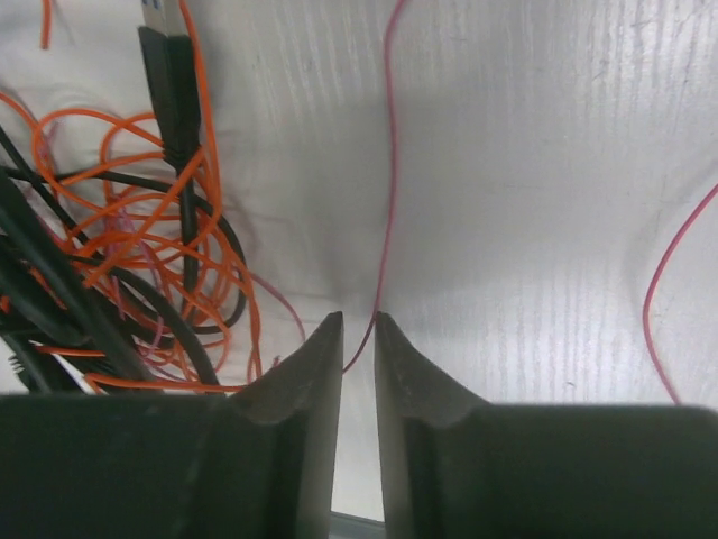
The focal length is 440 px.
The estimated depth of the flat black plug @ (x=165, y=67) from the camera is 11.2cm.
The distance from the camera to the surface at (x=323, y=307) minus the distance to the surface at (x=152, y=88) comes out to 3.4cm.
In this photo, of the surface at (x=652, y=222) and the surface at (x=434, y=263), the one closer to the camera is the surface at (x=652, y=222).
